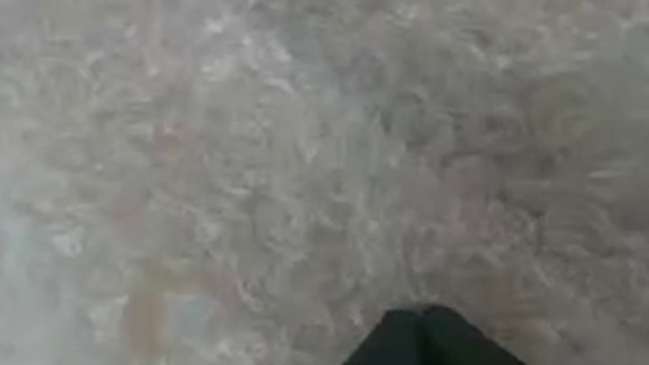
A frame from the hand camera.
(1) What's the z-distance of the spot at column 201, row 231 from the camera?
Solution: I'd say 116mm.
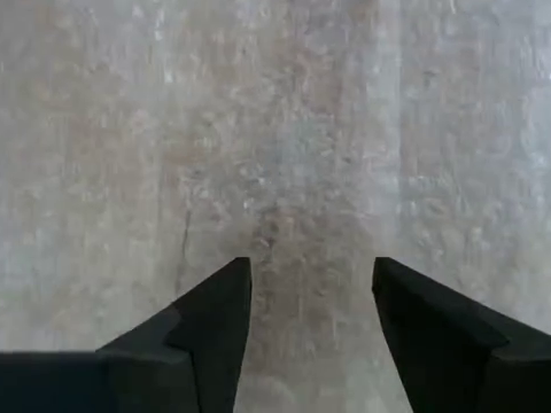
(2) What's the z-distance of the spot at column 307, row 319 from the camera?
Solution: I'd say 123mm.
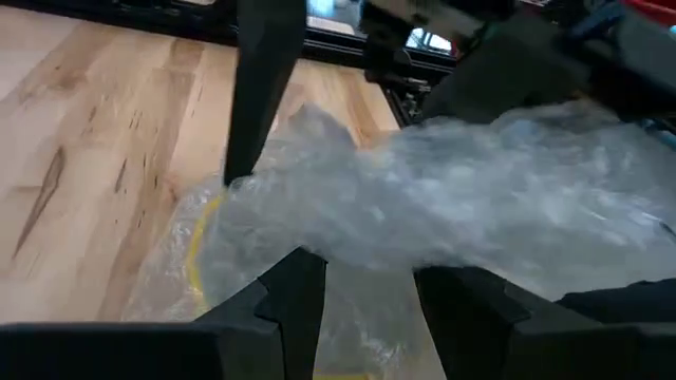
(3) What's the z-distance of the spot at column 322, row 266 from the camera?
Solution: I'd say 93mm.
